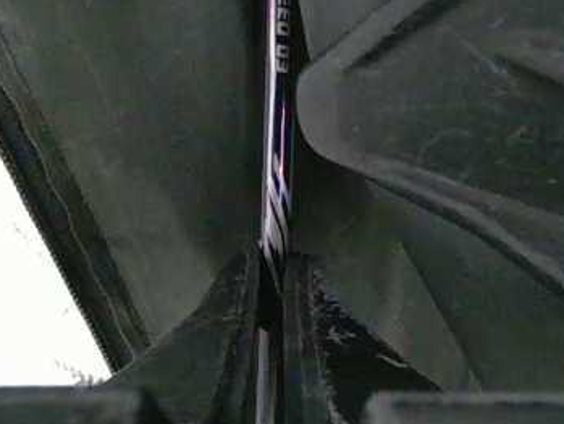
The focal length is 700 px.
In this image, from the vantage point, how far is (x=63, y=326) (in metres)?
0.282

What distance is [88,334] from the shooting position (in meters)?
0.282

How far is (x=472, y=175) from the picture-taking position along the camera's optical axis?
81mm

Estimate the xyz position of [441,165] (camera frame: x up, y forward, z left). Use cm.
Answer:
(0.6, 8.3, -1.9)

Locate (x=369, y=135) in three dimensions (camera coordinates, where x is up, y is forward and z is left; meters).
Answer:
(0.010, 0.089, -0.011)

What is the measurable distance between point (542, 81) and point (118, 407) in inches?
2.03

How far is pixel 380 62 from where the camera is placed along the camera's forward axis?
0.083m

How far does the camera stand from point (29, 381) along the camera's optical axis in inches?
11.04

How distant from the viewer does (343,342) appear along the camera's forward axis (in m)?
0.097

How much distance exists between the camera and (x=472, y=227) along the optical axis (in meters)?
0.081

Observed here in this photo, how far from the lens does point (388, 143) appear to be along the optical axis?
0.087 meters

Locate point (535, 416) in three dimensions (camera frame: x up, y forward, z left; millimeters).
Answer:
(-11, 37, -14)

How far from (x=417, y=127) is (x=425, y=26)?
0.013 m

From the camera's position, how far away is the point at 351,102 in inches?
3.49
